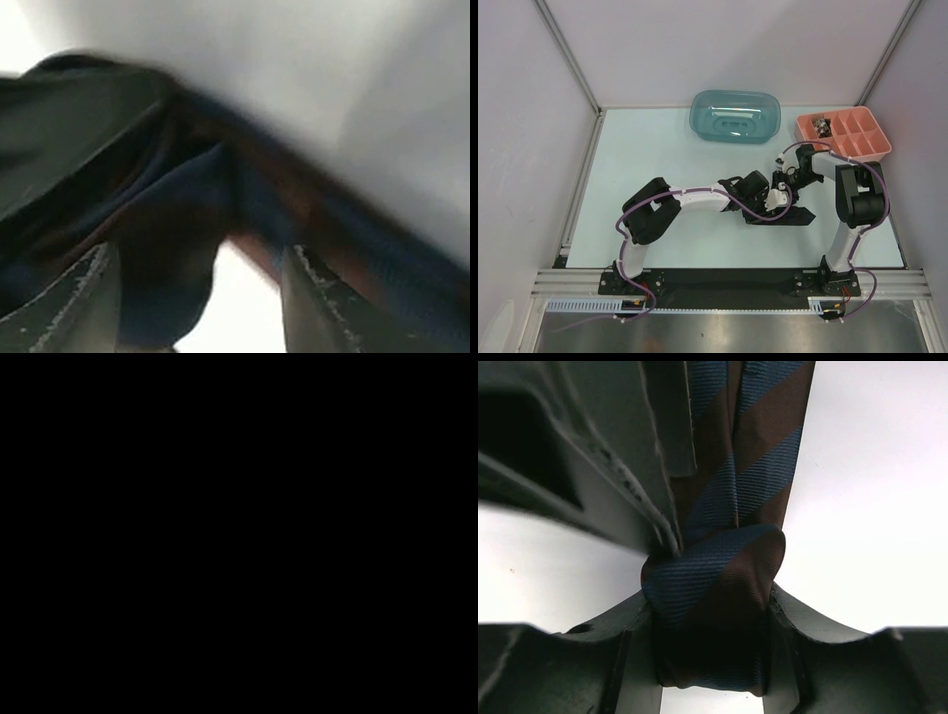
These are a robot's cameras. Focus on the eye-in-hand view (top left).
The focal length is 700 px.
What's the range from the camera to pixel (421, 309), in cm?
~14.6cm
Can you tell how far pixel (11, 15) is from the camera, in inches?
~9.5in
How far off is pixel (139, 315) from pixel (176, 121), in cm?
~4.9cm
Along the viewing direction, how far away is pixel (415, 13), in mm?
~111mm
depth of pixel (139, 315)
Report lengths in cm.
~17.4cm
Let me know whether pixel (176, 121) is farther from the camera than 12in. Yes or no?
no
